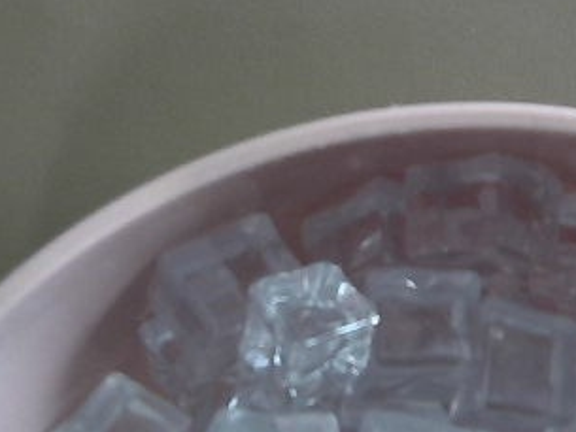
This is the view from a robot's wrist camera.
Is point [542, 389] further back in the scene than point [44, 308]?
[1] Yes
[2] No
1
In this photo, does point [348, 0] lie less than 10 centimetres from the point the shot was taken from?
[1] No
[2] Yes
1
What's the distance from my viewpoint to point [425, 19]?
[1] 21.0 centimetres
[2] 65.4 centimetres
[3] 30.7 centimetres
[4] 44.8 centimetres
1
Which of point [204, 387] or point [61, 138] is the shorter distance from the camera?
[1] point [61, 138]
[2] point [204, 387]
2
